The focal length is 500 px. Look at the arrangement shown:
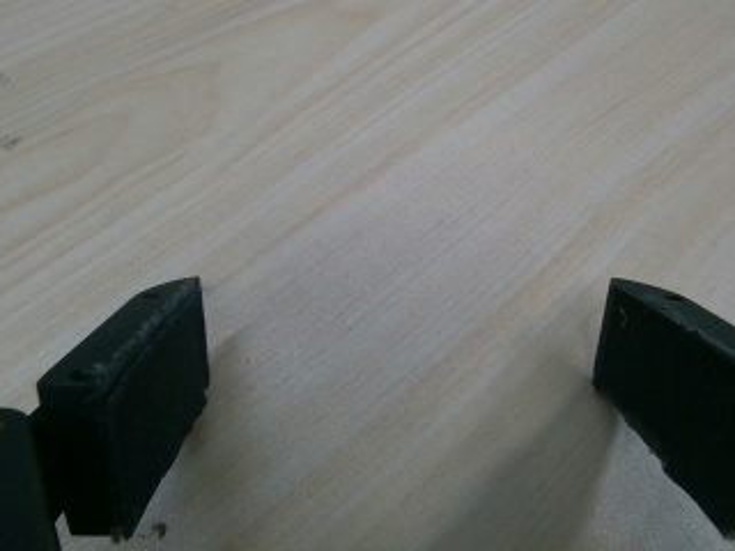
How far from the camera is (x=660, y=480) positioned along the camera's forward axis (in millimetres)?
96

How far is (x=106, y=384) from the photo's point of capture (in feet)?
0.197

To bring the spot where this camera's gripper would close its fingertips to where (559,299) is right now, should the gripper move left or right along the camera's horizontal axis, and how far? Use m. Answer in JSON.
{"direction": "right", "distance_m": 0.036}

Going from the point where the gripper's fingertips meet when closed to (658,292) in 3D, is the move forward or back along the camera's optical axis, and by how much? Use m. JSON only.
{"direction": "back", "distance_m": 0.030}

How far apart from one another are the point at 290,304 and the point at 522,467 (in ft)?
0.192

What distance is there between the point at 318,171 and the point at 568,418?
8.3 centimetres

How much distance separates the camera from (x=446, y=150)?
0.437 feet

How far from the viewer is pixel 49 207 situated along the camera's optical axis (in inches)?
4.85

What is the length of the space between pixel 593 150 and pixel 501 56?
0.138 ft

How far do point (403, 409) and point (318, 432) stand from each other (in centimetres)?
1.8

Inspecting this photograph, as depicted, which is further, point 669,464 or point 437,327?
point 437,327

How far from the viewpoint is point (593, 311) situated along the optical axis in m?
0.112

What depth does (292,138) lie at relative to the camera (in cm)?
13.5

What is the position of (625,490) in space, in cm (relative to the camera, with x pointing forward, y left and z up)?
(9.5, -4.9, -4.1)

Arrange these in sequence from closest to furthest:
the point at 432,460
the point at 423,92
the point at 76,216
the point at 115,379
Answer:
the point at 115,379, the point at 432,460, the point at 76,216, the point at 423,92

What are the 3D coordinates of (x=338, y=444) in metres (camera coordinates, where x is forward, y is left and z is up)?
(0.098, 0.006, -0.033)

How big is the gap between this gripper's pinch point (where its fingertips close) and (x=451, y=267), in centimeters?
1.6

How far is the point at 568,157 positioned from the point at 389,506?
0.321 feet

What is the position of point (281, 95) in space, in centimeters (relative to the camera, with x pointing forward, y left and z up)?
(14.2, 2.5, 5.2)

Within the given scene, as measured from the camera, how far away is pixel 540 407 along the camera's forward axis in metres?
0.102

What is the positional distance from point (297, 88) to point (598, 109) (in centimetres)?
8.6

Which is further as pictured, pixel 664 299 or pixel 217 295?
pixel 217 295

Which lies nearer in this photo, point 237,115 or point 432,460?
point 432,460

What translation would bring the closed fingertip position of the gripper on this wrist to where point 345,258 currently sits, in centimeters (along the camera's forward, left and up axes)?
(0.4, 1.3, 1.2)

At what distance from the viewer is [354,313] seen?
0.111 meters

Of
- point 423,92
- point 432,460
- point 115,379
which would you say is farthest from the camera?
point 423,92

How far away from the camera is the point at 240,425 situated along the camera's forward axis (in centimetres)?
10.0
